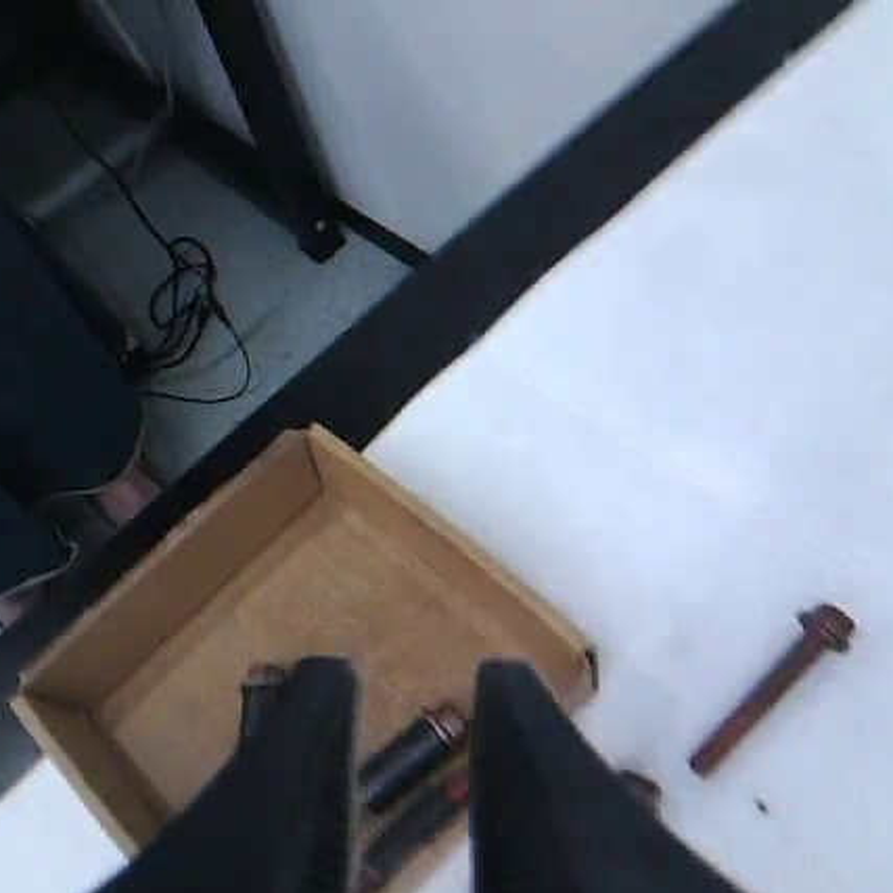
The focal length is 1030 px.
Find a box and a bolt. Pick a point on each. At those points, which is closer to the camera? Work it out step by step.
Box: pixel (235, 605), depth ≈ 42.5 cm
Bolt: pixel (772, 689), depth ≈ 34.9 cm
Compare the depths: 34.9 < 42.5
Answer: bolt
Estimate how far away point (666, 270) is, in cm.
46.7
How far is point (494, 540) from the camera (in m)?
0.415
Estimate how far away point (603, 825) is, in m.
0.082
